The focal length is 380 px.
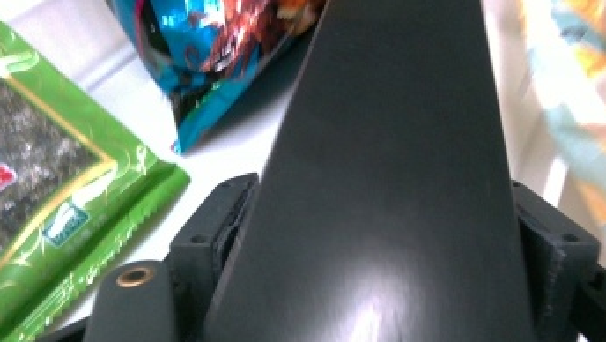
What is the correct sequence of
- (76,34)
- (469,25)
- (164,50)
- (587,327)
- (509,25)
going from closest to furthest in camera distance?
(587,327), (469,25), (164,50), (76,34), (509,25)

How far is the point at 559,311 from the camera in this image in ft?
0.223

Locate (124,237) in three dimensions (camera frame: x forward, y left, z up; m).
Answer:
(0.136, 0.061, -0.023)

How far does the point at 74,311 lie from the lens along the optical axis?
129 mm

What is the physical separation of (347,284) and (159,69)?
0.417ft

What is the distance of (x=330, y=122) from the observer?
0.297 feet

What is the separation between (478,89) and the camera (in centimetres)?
9.8

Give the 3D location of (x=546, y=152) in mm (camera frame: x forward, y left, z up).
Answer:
(172, -115, 9)

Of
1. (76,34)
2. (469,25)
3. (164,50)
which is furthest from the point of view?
(76,34)

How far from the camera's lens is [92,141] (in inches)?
5.36

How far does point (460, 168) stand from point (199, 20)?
106 mm

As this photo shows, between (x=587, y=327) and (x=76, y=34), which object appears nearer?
(x=587, y=327)

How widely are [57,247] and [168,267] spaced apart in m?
0.072

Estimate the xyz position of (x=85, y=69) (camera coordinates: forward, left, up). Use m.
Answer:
(0.183, 0.100, 0.047)

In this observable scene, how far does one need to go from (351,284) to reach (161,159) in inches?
4.12

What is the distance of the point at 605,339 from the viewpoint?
0.058 metres

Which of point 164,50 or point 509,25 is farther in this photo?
point 509,25

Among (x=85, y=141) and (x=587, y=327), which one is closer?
(x=587, y=327)

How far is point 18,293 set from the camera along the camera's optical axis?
11.9 centimetres

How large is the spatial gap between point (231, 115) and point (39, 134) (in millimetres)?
71

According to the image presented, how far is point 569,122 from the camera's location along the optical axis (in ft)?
0.396

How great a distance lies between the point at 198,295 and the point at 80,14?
0.494 feet

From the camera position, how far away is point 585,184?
0.375ft
